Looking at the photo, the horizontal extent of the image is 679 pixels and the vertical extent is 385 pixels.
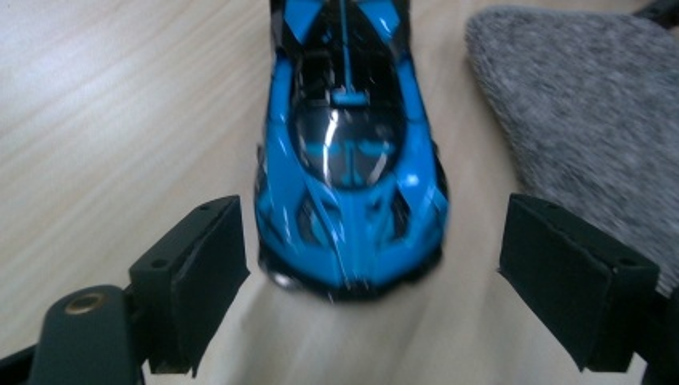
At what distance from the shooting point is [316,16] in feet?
0.468

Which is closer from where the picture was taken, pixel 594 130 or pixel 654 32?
pixel 594 130

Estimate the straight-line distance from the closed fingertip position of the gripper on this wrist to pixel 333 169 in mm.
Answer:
21

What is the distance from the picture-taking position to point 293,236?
0.382ft

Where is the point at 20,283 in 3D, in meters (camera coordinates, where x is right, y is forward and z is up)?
(-0.111, 0.120, -0.031)

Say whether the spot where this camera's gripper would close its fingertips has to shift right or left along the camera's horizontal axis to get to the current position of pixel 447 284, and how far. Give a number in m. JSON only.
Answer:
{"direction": "right", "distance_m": 0.030}

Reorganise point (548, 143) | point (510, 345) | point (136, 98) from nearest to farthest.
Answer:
point (510, 345), point (548, 143), point (136, 98)

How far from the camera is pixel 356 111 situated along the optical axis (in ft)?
0.422

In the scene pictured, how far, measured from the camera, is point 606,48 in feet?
0.550

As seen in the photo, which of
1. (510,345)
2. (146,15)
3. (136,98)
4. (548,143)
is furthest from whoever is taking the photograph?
(146,15)

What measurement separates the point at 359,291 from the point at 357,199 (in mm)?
30

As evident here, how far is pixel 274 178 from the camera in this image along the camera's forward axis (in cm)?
12.1

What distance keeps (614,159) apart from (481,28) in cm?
8.5

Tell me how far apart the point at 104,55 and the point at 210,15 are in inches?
2.42

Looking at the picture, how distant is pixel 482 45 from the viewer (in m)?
0.166

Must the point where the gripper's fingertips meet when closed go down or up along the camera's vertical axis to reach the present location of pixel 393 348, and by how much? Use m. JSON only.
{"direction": "down", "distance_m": 0.045}

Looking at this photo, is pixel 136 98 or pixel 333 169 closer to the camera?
pixel 333 169

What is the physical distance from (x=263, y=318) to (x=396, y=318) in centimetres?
4.6

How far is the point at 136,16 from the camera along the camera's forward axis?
19.9 cm

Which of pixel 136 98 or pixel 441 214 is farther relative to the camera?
pixel 136 98

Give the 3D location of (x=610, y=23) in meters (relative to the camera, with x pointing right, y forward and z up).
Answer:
(0.139, 0.177, 0.087)

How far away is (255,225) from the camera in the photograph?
136 millimetres

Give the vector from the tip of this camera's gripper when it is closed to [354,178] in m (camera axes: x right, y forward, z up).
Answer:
(-0.004, 0.006, 0.012)

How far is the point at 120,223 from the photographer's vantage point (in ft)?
0.439

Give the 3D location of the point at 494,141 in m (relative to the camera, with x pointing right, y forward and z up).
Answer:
(0.074, 0.165, 0.024)

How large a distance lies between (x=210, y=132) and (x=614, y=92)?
0.182 metres

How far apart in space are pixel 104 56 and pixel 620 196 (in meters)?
0.247
